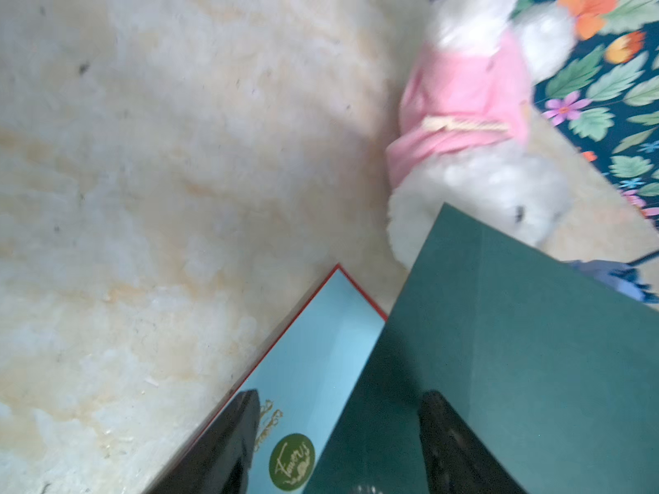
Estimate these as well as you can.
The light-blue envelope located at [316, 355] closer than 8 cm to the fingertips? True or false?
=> False.
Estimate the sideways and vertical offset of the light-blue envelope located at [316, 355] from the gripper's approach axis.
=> Left 2.0 cm, down 7.2 cm.
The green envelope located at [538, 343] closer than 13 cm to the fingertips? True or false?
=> True.
